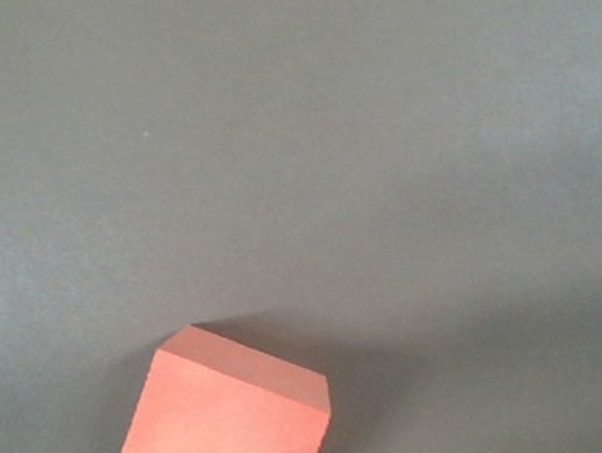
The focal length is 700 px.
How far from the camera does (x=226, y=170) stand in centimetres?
29.2

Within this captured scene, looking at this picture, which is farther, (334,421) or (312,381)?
(334,421)

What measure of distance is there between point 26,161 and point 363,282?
150mm

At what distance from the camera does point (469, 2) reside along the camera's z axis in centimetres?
29.0

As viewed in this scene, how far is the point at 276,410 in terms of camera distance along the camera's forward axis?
9.13 inches

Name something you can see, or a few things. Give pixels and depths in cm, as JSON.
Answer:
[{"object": "orange block", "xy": [217, 448], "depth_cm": 23.2}]

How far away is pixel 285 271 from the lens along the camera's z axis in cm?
29.1

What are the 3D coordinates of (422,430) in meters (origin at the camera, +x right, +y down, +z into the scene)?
(0.051, 0.085, 0.289)

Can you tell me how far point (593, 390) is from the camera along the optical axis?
28.7 centimetres

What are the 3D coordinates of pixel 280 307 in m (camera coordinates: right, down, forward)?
(-0.009, 0.034, 0.291)

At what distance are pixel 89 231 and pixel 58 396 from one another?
0.07 metres

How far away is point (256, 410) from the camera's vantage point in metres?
0.23

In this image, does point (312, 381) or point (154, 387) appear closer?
point (154, 387)

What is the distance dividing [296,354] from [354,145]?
0.296ft

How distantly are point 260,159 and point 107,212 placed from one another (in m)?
0.07

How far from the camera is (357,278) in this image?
29.0 centimetres

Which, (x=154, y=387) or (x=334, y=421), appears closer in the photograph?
(x=154, y=387)

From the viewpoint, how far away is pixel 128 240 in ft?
0.96
